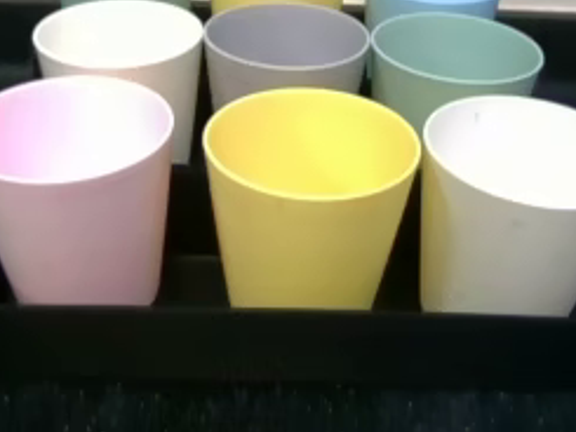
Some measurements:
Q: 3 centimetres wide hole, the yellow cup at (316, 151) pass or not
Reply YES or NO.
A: NO
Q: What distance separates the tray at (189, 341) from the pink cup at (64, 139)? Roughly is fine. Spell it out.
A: Nine centimetres
